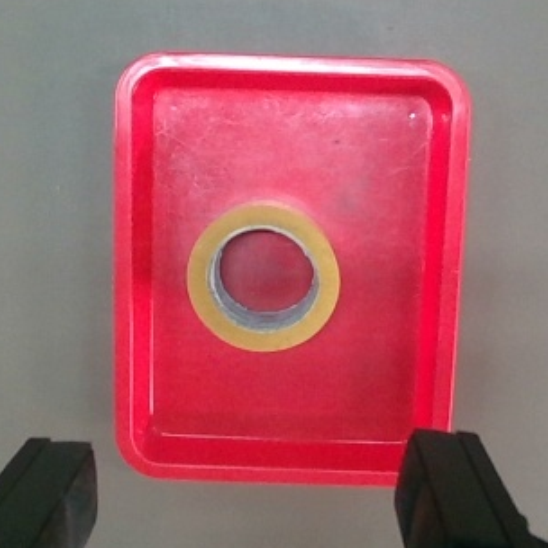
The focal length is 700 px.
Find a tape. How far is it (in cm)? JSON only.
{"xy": [246, 328], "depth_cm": 52.3}
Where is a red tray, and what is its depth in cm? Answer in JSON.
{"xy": [289, 188], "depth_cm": 55.5}
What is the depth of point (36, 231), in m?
0.564
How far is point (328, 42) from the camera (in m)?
0.542
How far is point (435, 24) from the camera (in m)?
0.539
